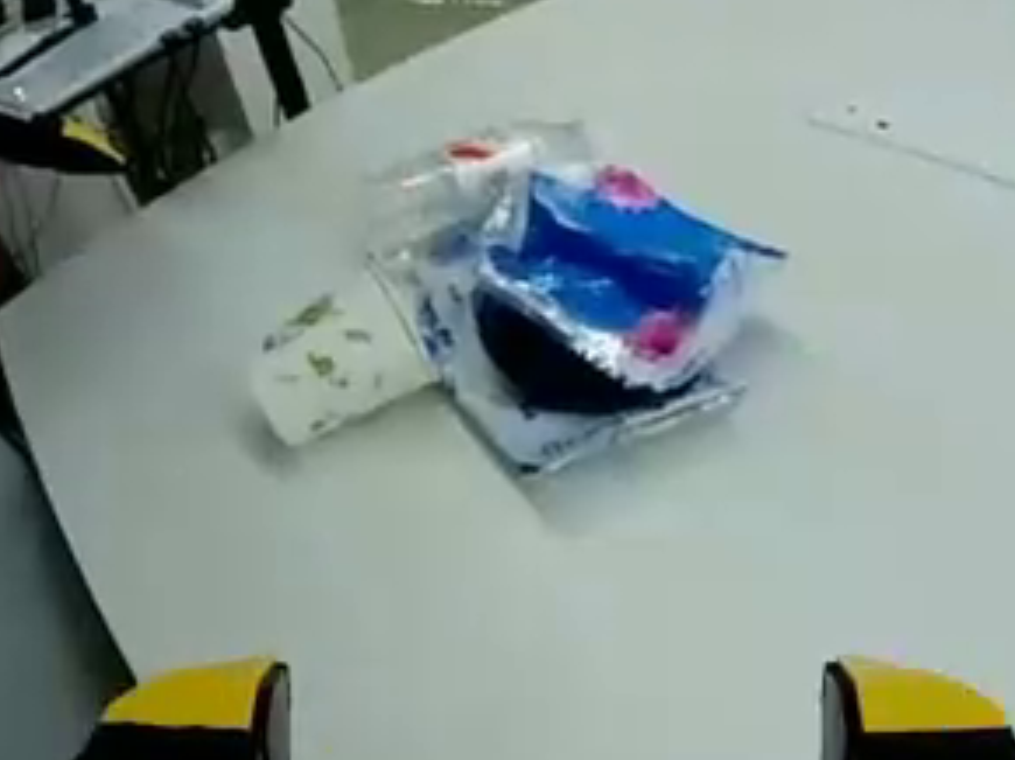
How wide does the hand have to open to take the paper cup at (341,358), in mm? 57 mm
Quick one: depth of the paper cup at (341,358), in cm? 33.3 cm
